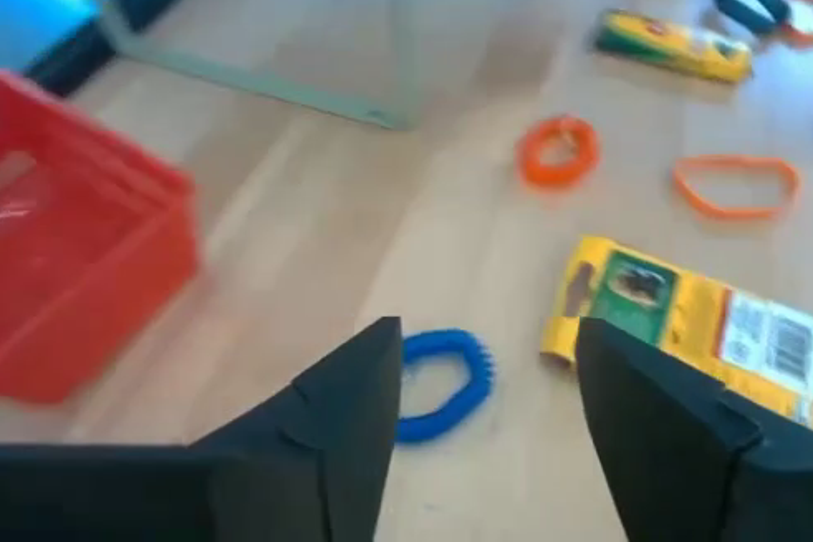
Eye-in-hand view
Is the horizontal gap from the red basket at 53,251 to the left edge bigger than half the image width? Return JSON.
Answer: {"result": "no"}
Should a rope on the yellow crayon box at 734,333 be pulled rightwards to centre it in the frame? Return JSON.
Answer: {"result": "no"}
